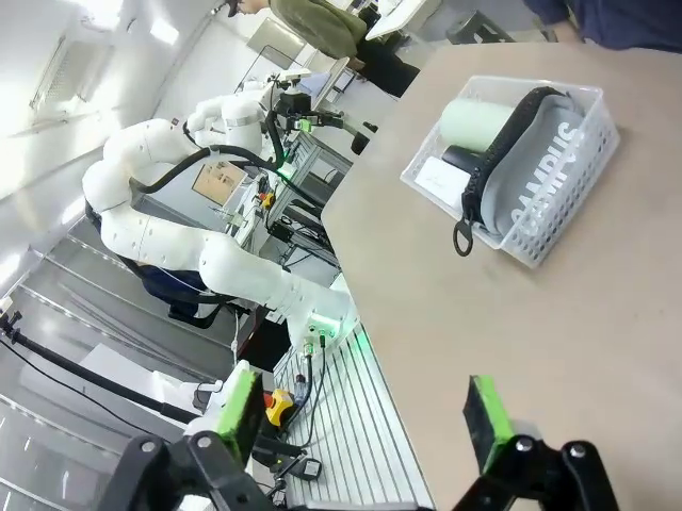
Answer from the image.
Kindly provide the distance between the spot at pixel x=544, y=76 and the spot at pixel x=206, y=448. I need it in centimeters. 63.9 cm
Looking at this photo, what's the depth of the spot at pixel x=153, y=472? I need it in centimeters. 8.3 cm
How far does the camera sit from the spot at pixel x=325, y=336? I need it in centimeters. 93.8 cm
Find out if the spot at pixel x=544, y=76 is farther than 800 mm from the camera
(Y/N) N
